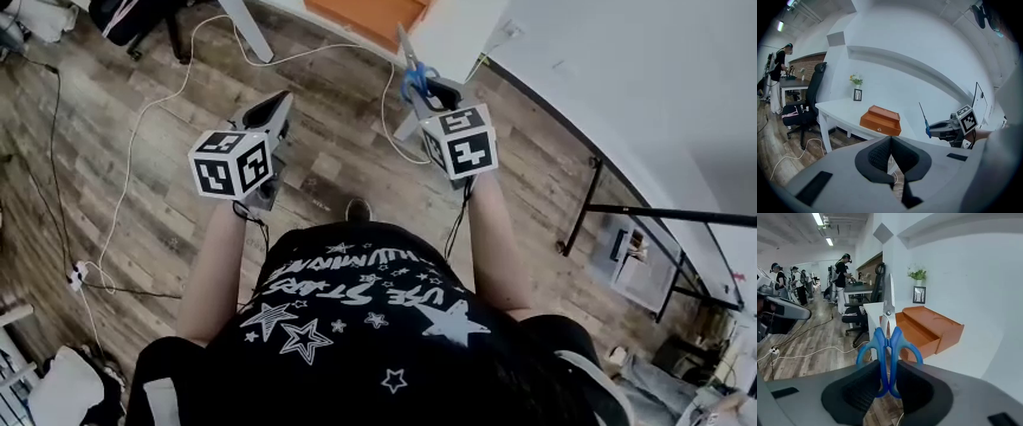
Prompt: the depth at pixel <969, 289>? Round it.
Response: ~25 inches

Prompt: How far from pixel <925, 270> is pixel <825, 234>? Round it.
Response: ~217 inches

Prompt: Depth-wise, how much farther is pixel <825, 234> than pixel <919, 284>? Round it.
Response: ~86 inches

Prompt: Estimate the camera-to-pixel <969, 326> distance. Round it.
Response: ~26 inches

